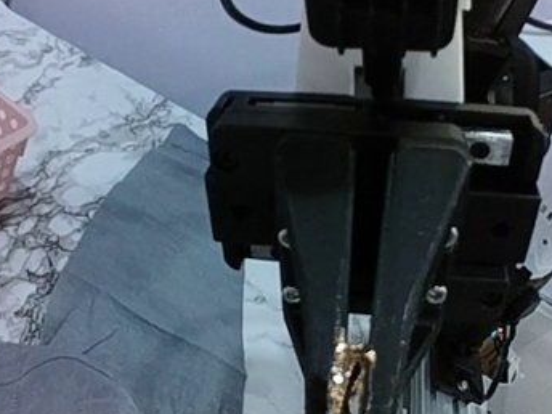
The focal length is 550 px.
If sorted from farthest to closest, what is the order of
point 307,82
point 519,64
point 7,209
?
point 7,209, point 519,64, point 307,82

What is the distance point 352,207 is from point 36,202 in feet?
1.32

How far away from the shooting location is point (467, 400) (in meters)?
0.54

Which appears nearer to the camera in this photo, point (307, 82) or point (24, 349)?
point (307, 82)

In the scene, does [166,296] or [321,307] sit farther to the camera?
[166,296]

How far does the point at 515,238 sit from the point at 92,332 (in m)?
0.32

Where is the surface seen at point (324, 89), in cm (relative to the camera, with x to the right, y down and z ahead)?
(1.5, -3.6, 16.4)

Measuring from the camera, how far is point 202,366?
16.20 inches

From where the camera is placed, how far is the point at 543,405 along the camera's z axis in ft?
1.94

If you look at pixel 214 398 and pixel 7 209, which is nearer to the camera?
pixel 214 398

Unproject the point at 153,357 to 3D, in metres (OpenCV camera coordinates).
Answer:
(-0.094, 0.113, 0.396)

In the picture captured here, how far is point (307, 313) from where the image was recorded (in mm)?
114

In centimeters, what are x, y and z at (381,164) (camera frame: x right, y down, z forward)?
(2.7, -1.1, 13.7)

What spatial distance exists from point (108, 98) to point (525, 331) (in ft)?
2.08

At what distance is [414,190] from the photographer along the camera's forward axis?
0.12 meters

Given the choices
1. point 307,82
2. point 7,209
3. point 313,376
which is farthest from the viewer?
point 7,209

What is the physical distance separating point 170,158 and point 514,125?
1.588 feet

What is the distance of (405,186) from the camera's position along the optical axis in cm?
12.4

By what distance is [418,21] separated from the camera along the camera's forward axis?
113 millimetres

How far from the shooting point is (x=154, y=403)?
0.37 meters

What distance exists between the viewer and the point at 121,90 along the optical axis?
25.80 inches

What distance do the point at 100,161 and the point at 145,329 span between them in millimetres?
205

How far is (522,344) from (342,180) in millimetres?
655
